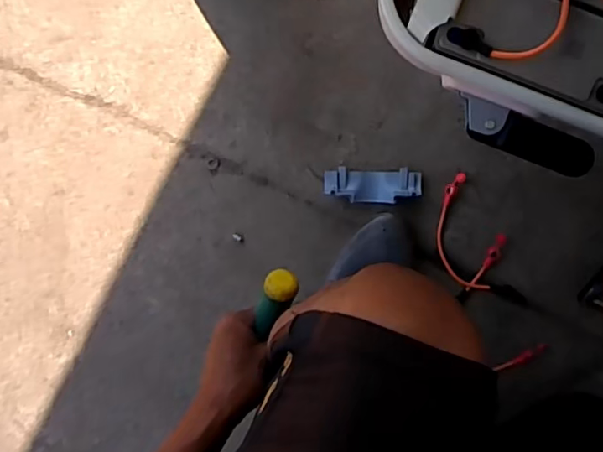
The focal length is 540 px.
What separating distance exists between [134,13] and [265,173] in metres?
0.271

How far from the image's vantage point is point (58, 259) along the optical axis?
76.8 centimetres

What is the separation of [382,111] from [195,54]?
0.853ft

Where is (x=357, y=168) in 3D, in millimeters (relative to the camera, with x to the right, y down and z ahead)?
(79, -79, 728)

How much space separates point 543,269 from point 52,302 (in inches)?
25.97

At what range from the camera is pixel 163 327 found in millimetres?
762

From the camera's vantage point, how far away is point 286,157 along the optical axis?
0.737 meters

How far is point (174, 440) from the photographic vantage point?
47.8 cm

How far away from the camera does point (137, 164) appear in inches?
29.50

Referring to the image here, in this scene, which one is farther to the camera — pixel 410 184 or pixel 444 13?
pixel 410 184

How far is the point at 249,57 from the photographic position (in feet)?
2.369

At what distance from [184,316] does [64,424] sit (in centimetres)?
21.2

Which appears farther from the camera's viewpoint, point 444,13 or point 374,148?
point 374,148

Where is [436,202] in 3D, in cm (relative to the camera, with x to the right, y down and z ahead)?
(18.5, -3.2, 71.3)

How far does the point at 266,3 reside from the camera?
705mm

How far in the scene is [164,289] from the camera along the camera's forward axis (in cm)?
75.8

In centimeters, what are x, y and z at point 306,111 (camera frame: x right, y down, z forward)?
(0.9, -15.6, 72.7)

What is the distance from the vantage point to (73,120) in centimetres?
75.2

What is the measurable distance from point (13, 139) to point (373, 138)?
47.3 centimetres

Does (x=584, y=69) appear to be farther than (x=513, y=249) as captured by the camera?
No

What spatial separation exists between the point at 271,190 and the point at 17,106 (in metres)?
0.348
